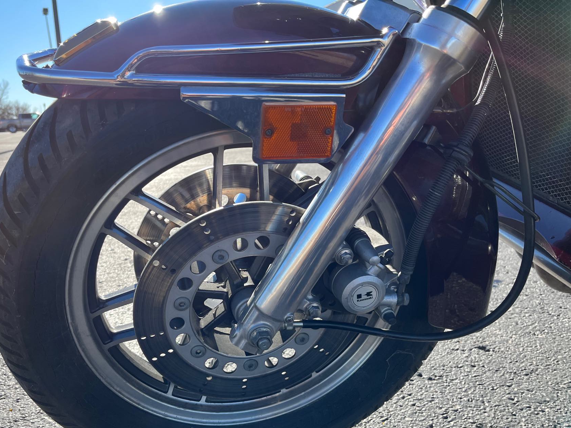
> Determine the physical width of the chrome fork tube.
around 0.05 meters
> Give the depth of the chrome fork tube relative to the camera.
around 0.81 meters
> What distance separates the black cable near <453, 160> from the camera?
around 0.87 meters
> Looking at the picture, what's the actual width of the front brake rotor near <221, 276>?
around 0.29 meters
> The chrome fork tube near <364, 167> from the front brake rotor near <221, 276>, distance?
around 0.27 meters
